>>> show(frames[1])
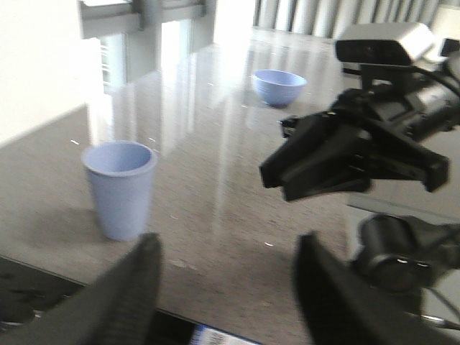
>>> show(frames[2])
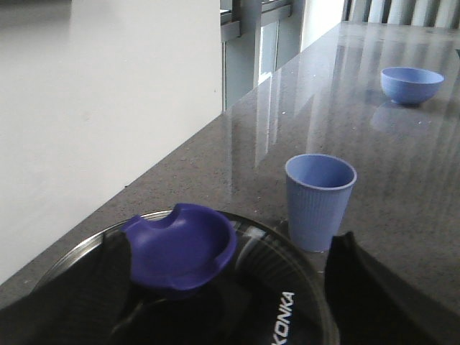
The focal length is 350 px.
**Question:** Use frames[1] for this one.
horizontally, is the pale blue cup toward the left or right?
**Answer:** left

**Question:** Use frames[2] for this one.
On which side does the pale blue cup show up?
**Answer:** right

